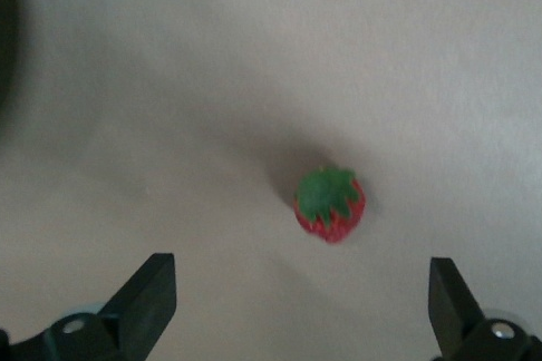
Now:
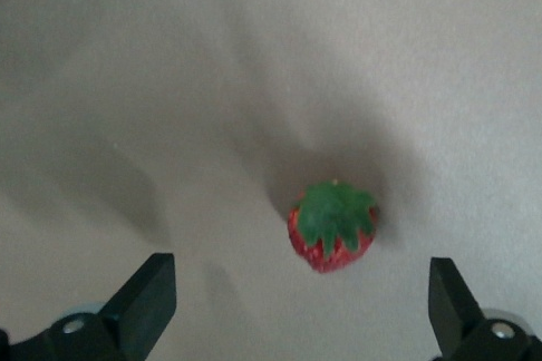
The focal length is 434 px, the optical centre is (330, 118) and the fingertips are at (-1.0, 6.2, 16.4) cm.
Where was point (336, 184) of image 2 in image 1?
[322, 170]
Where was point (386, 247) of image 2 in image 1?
[382, 213]
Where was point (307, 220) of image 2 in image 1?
[305, 203]
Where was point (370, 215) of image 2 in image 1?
[355, 186]
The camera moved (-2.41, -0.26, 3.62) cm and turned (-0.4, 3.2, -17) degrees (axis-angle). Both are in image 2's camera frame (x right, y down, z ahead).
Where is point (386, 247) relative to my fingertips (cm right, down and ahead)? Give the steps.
Same point in image 1: (382, 213)
Lens distortion: small
Corrected for the turn = (382, 213) rotated by (0.4, -3.2, 17) degrees = (328, 217)
Parallax in x = 328 - 386 = -58 px
Pixels from centre = 328 - 330 = -2 px
Depth = (focal length × move right - pixels from centre × move ahead) / parallax = (434 × (-2.41) - (-2) × 3.62) / (-58) = (-1045.94 - (-7.24)) / (-58) = -1038.7 / (-58) = 17.9 cm
Right of the camera = (x - centre x) × depth / focal length = (386 - 330) × 17.9 / 434 = 2.3 cm
Down from the camera = (y - centre y) × depth / focal length = (247 - 118) × 17.9 / 434 = 5.3 cm
Offset = (right, down, depth) - fingertips = (2.3, 5.3, 17.9) - (-1.0, 6.2, 16.4) = (3.3, -0.9, 1.5) cm
Would closing now pinch that exact spot? no
